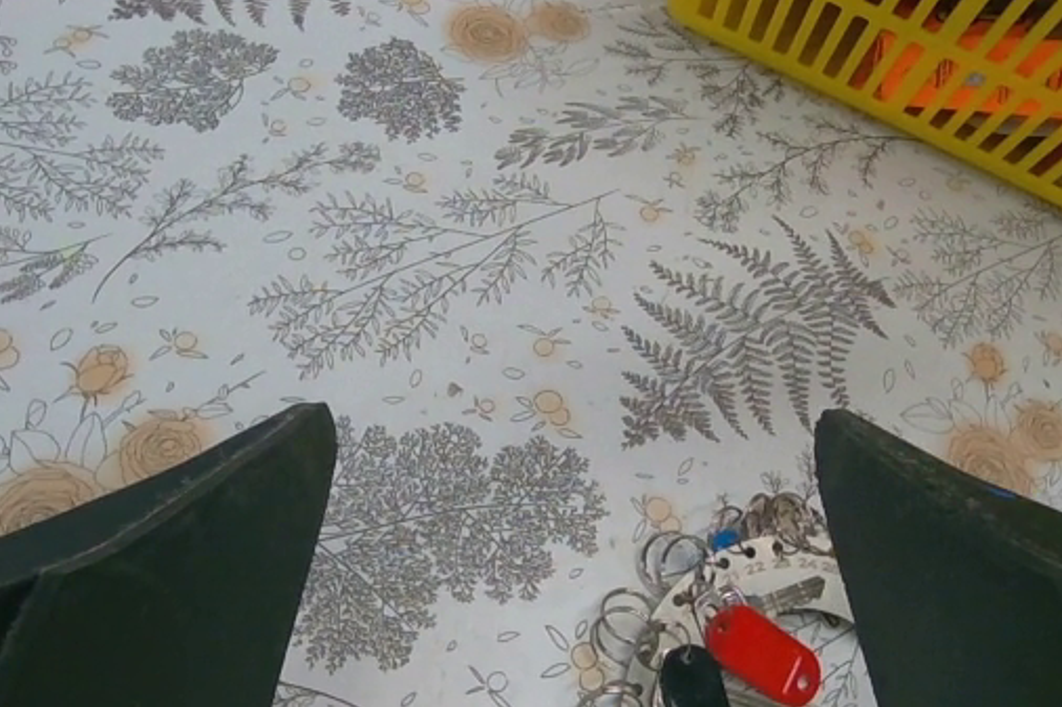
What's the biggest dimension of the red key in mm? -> 48 mm.
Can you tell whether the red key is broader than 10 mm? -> Yes.
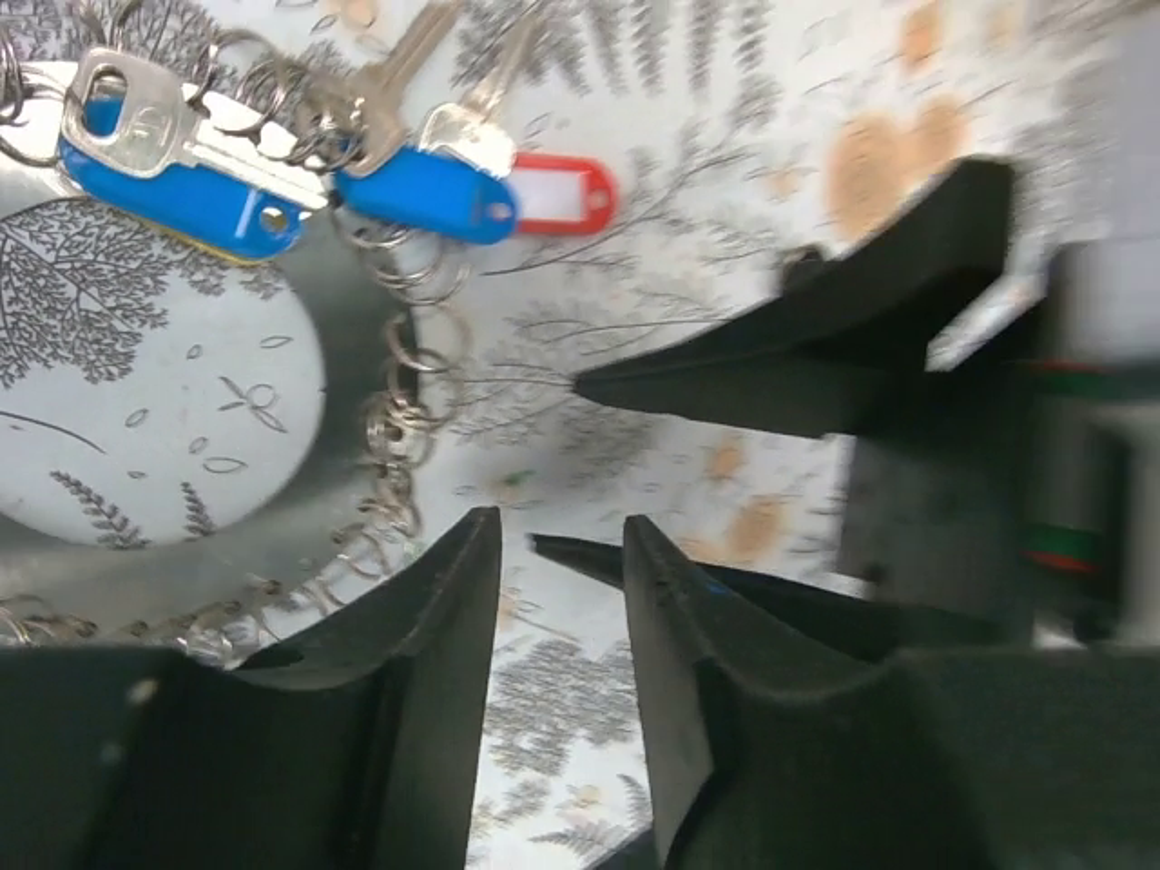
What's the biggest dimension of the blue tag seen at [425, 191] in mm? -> 40 mm.
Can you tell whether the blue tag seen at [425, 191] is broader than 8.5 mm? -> Yes.
